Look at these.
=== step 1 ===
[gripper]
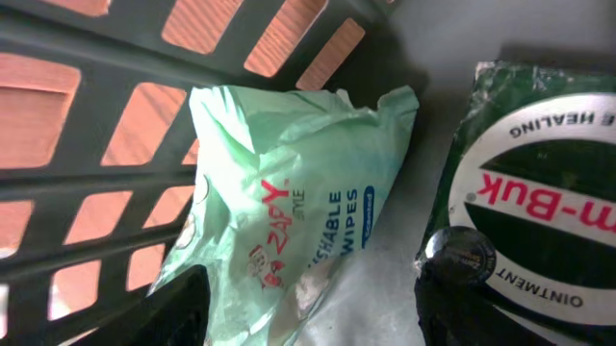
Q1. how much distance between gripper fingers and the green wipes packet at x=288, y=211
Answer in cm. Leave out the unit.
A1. 2.9

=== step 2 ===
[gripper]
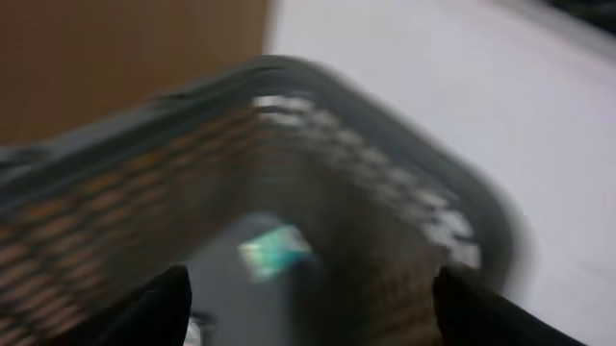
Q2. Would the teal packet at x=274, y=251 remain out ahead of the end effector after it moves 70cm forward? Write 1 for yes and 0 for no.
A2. 0

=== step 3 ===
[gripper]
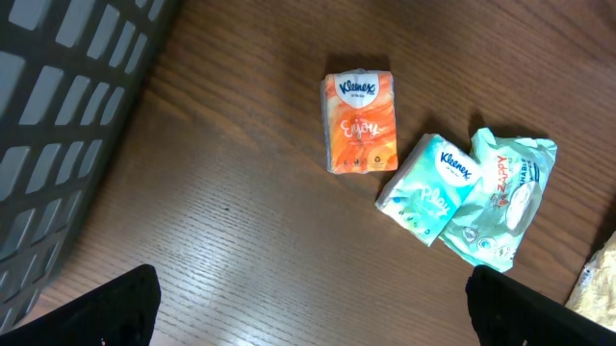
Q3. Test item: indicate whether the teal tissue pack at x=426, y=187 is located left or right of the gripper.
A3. right

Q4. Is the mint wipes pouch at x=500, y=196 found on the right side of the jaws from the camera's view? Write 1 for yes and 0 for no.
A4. 1

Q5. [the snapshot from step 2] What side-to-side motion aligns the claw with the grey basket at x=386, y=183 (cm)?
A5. 8.4 to the right

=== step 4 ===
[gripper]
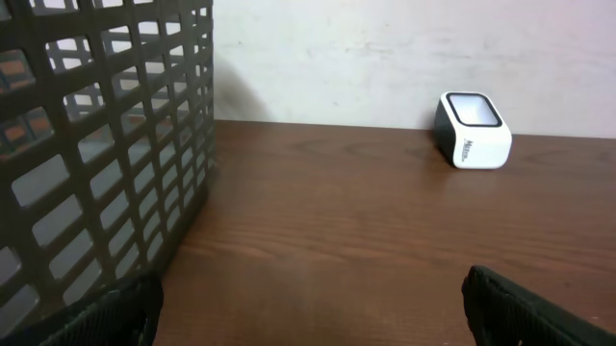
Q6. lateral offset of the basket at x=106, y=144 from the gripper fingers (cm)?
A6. 11.7 to the left

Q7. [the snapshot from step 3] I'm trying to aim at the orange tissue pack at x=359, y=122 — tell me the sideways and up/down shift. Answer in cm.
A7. 3.7 to the right and 0.5 up

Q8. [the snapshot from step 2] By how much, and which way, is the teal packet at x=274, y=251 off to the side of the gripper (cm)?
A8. 5.1 to the left

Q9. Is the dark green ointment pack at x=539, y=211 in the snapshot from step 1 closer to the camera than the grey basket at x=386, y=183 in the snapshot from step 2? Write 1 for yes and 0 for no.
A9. 1

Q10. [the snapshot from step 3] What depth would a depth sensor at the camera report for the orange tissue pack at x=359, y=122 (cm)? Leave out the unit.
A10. 23.1

